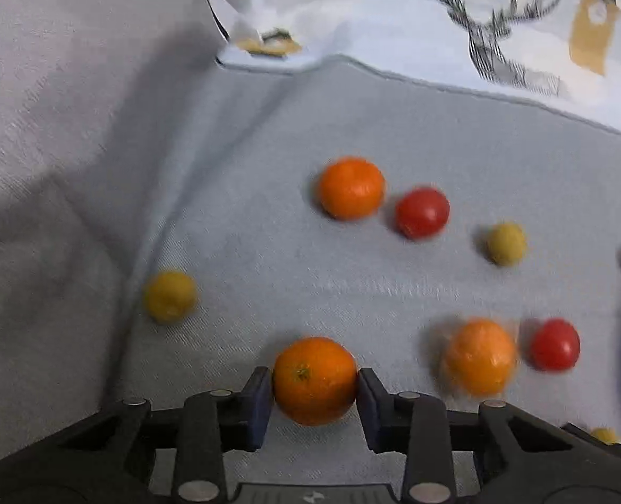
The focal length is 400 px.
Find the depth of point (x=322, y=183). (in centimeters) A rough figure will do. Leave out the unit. 22
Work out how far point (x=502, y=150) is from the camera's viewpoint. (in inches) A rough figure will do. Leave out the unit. 11
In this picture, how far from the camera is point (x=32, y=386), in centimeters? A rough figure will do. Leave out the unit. 11
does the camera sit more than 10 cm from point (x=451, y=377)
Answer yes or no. Yes
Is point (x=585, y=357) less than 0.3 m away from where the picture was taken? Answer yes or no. Yes
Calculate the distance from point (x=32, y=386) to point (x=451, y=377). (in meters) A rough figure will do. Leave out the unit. 0.18
